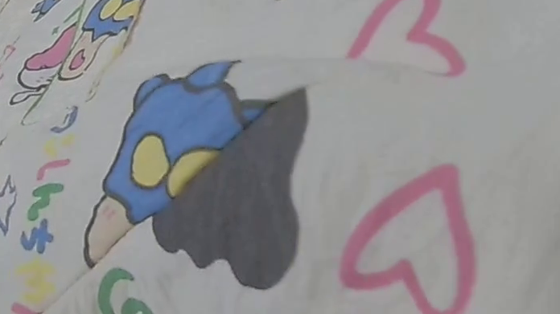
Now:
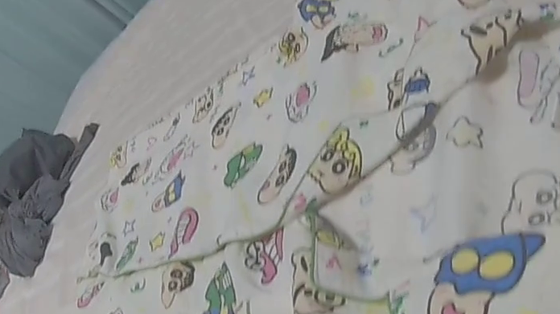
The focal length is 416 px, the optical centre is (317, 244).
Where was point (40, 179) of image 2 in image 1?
out of view
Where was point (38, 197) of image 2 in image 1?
out of view
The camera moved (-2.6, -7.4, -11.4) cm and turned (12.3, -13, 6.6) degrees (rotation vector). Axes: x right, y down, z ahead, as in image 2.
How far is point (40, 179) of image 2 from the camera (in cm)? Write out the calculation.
In image 1: out of view, so can't triangulate
Estimated depth ≈ 81.9 cm
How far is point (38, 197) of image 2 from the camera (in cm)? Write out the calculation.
In image 1: out of view, so can't triangulate
Estimated depth ≈ 79.5 cm
